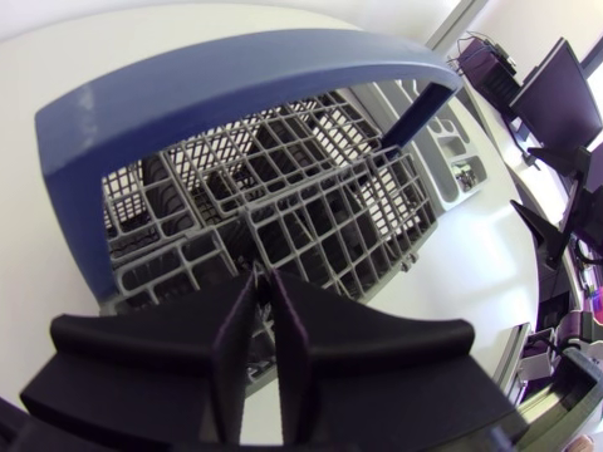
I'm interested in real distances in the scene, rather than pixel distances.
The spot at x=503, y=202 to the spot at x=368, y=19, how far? around 72.7 cm
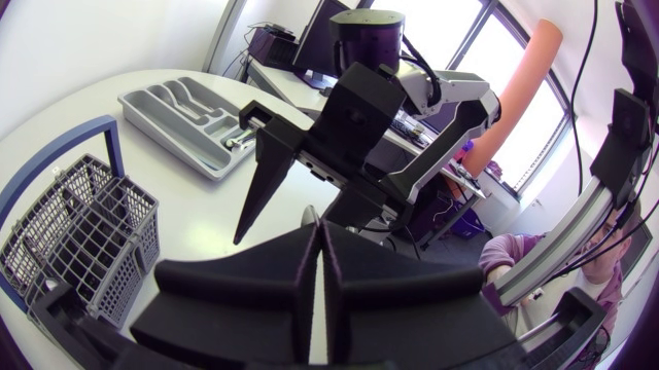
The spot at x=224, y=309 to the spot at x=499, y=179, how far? around 357.0 cm
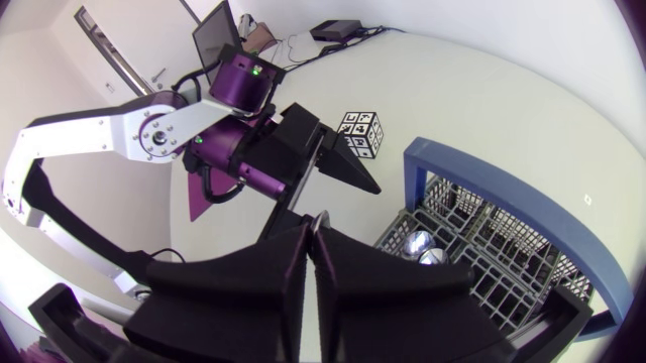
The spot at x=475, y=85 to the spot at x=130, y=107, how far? around 58.6 cm
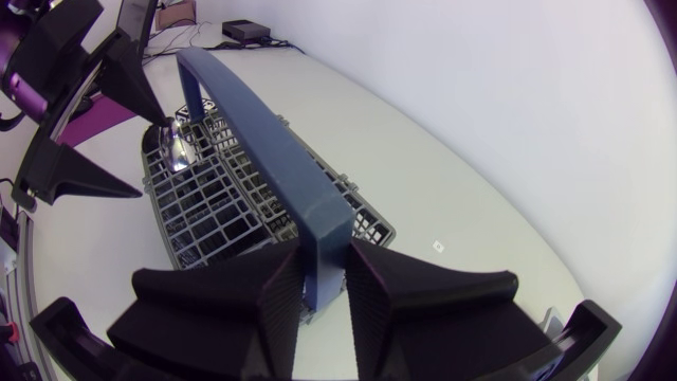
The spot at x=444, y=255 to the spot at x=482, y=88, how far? around 36.2 cm
